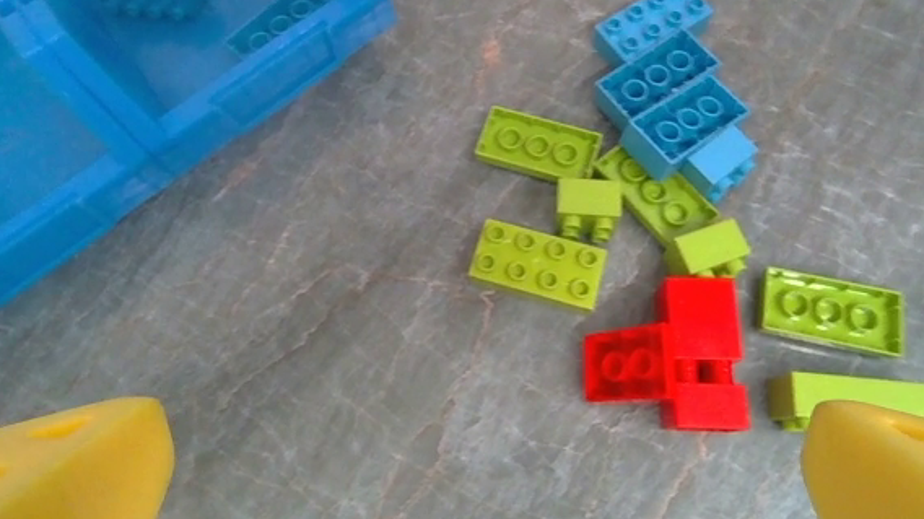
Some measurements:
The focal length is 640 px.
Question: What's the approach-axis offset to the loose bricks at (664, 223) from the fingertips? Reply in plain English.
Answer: The loose bricks at (664, 223) lies ahead of the gripper tips, along the gripper axis, by 9.0 in.

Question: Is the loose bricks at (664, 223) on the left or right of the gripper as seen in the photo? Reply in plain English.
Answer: To bring the tool in line with the loose bricks at (664, 223), nudge it right.

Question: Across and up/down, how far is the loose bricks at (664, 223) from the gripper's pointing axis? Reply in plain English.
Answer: The alignment correction needed for the loose bricks at (664, 223) in gripper coordinates is 3.7 in to the right and 3.5 in down.

